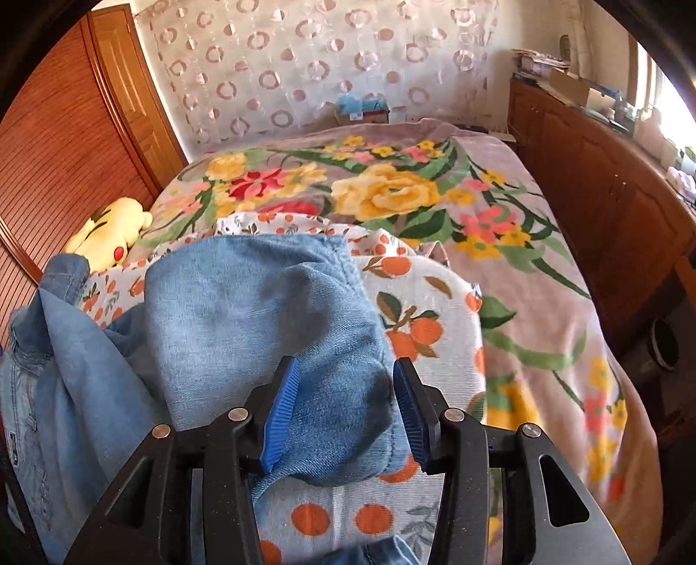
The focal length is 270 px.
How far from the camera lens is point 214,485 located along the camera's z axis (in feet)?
0.146

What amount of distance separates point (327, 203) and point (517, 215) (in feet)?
1.647

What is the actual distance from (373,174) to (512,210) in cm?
41.1

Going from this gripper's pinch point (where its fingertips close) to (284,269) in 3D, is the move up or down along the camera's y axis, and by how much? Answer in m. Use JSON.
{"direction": "up", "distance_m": 0.052}

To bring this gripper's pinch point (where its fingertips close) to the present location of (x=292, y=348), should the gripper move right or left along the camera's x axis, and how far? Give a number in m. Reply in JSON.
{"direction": "left", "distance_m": 0.027}

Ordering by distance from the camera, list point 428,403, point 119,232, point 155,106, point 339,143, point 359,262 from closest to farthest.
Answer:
1. point 428,403
2. point 359,262
3. point 119,232
4. point 339,143
5. point 155,106

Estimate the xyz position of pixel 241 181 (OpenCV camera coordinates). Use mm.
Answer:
(-375, -414, 842)

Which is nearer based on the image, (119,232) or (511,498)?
(511,498)

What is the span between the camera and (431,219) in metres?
0.588

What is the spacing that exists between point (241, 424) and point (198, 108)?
7.055 feet

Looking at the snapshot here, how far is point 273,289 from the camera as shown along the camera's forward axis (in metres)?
0.143

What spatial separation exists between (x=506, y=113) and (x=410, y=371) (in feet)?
6.437

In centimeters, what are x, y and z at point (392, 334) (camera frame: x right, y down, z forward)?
(2.6, 2.1, 15.0)

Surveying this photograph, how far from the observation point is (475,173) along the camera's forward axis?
691 mm

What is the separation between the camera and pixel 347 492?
0.340 ft

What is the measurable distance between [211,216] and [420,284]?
766 mm

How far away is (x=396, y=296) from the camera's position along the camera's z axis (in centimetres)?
16.3

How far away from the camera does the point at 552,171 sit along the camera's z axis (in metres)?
0.990

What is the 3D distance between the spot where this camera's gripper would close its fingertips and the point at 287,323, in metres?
0.038

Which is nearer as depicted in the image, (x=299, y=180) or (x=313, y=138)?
(x=299, y=180)

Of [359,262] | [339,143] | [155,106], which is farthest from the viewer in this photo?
[155,106]

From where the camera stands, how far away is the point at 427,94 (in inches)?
49.00

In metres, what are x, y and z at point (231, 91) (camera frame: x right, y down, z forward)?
(-0.769, -1.375, 1.273)

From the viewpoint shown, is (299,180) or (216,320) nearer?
(216,320)

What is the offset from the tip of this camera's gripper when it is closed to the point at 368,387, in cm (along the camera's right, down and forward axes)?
(0.8, 0.1, -2.1)

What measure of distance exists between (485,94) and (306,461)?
1.923m

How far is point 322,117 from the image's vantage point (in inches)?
57.78
